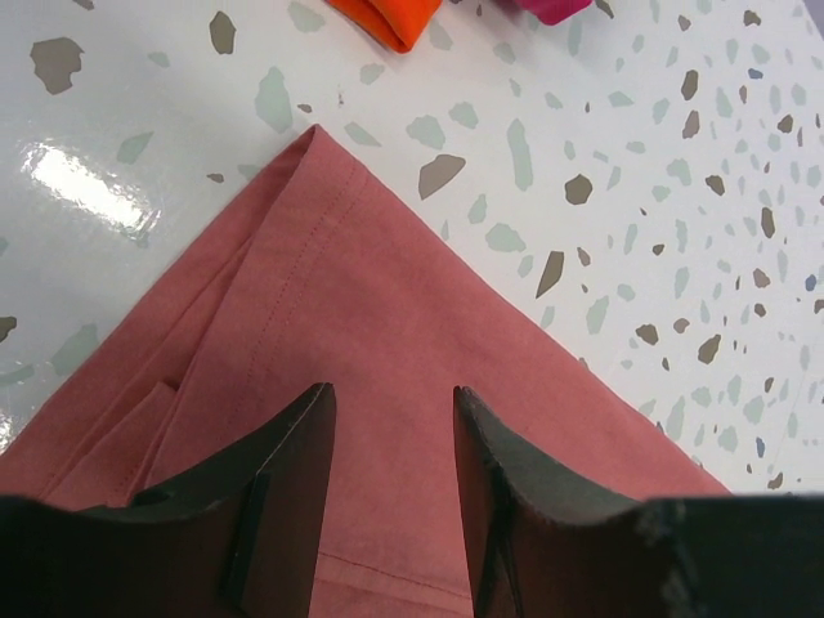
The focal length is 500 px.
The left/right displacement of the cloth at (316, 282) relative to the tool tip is 1.2 in left.
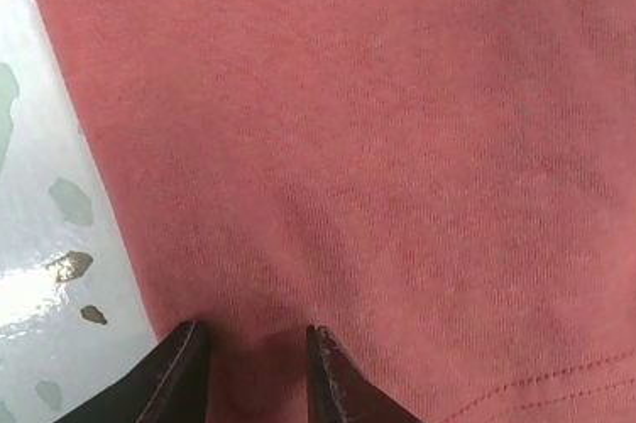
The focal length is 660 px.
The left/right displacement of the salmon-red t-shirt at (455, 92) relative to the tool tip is 1.8 in right.
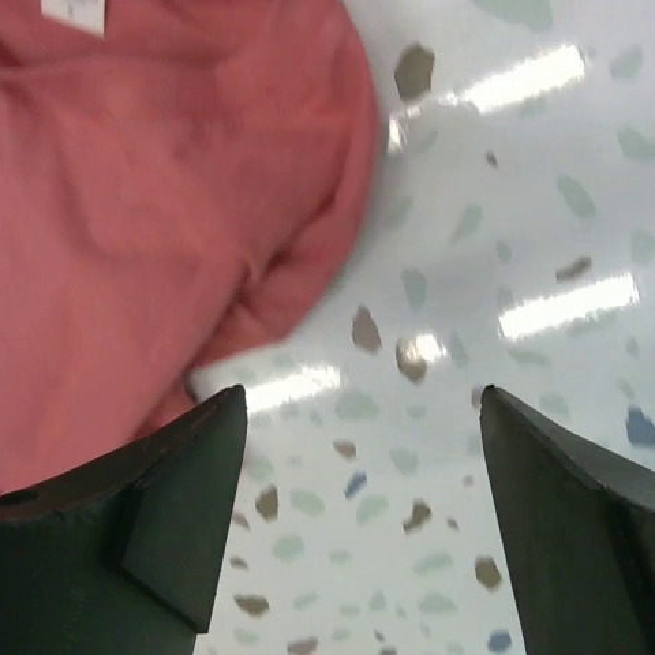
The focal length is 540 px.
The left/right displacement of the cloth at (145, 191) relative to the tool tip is 3.6 in left.
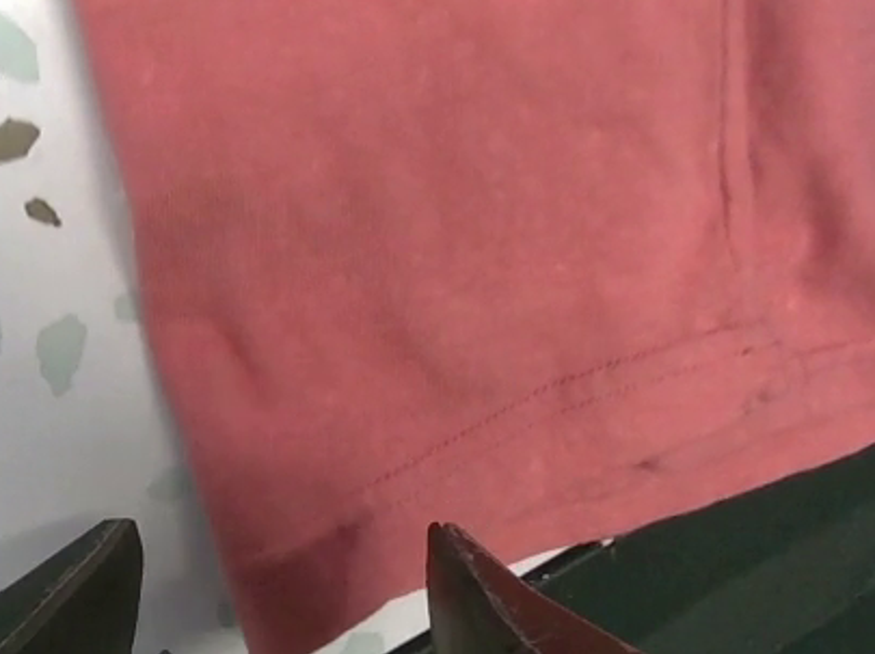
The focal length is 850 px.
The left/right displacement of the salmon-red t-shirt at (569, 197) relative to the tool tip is 2.4 in right.
